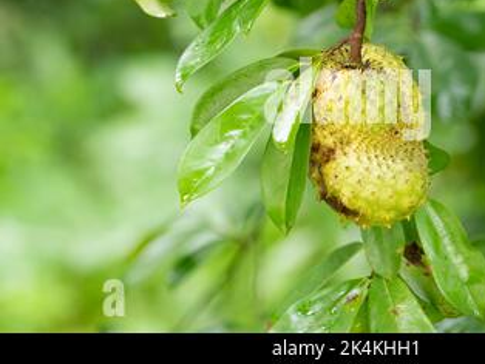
Operator: Compute the depth of the fruit with bumpy texture located at (368, 138) in camera coordinates. Roughly is fine.
Robot: About 1.4 m.
Operator: I'm wondering whether the fruit with bumpy texture located at (368, 138) is less wide than 0.16 m. True or false?
Robot: True.
